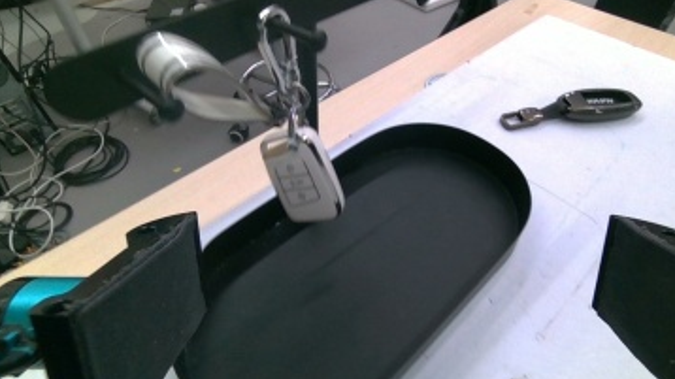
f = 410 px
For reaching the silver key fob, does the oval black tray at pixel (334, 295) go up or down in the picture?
up

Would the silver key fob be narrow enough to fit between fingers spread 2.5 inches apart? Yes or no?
Yes.

